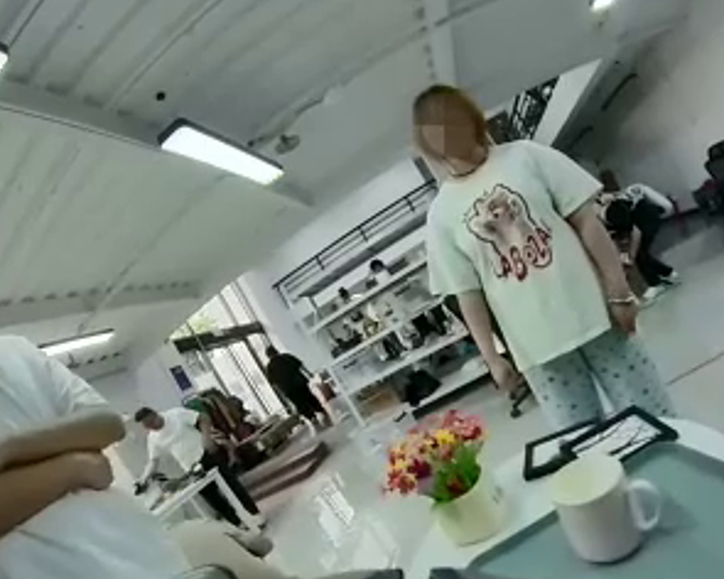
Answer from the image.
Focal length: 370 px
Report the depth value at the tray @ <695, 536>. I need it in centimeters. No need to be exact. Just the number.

21

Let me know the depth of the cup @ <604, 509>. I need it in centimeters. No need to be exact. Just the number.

26

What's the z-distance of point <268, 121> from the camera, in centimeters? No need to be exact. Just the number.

292

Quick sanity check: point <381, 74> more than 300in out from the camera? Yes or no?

no

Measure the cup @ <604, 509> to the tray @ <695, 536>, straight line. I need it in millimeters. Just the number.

105

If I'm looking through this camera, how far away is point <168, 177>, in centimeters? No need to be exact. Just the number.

276

